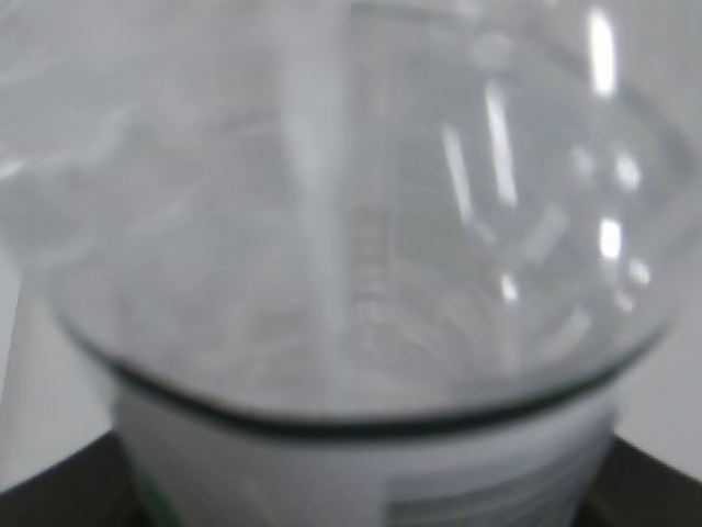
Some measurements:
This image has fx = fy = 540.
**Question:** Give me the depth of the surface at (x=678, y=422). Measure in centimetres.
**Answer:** 33.2 centimetres

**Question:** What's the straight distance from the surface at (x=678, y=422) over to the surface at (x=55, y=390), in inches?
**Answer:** 16.8 inches

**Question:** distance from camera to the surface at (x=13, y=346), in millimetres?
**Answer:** 415 millimetres

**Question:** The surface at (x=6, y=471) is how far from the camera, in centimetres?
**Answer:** 38.7 centimetres

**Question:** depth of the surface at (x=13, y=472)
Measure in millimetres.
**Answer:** 385 millimetres

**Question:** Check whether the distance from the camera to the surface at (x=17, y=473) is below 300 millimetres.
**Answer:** No

